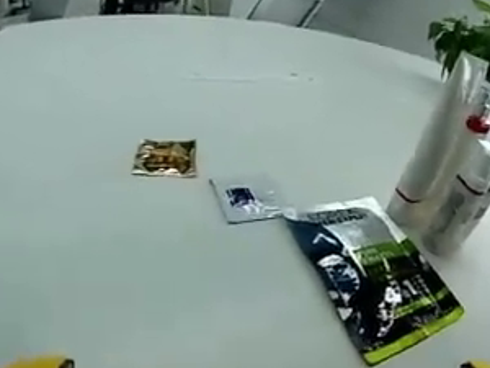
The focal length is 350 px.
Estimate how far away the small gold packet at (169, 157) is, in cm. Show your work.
Real span ≈ 6.5 cm
Opposite edges: (134, 157), (195, 157)
Span in pixels = 195 - 134 = 61 px
Distance = focal length · real span / span in pixels = 350 · 6.5 / 61 = 37.3 cm
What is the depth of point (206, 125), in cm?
41.9
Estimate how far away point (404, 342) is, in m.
0.235
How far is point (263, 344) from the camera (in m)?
0.217
